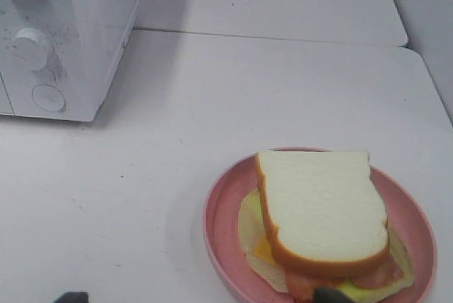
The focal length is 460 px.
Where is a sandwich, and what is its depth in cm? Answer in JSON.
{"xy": [313, 229], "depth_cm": 38.6}
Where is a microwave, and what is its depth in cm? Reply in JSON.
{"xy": [39, 59], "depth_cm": 44.7}
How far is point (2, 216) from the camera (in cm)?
45.4
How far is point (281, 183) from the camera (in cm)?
41.8
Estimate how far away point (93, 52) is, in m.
0.491
